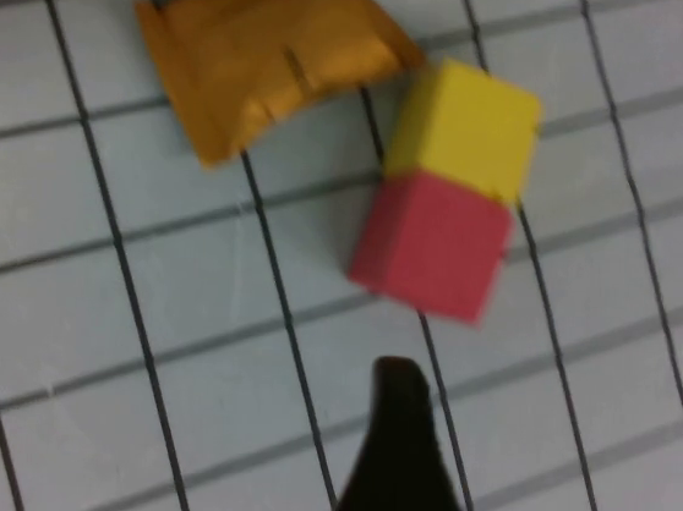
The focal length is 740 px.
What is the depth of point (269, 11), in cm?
25.0
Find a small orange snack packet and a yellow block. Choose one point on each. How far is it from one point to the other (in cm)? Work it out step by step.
Small orange snack packet: pixel (268, 49), depth ≈ 24.7 cm
Yellow block: pixel (464, 127), depth ≈ 24.0 cm
Gap across the image ≈ 6.9 cm
Depth gap = 24.7 − 24.0 = 0.7 cm
Total distance = √(gap across the image² + depth gap²) = √(6.9² + 0.7²) = 6.9 cm
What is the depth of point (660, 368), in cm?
29.3
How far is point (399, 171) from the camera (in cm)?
25.1
